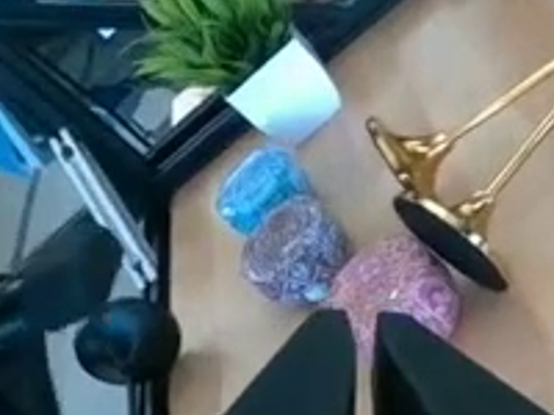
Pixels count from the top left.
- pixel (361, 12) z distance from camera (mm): 717
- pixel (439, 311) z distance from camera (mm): 419
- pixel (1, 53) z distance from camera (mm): 708
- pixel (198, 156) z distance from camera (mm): 778
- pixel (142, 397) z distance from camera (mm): 595
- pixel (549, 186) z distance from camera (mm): 450
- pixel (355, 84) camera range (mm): 677
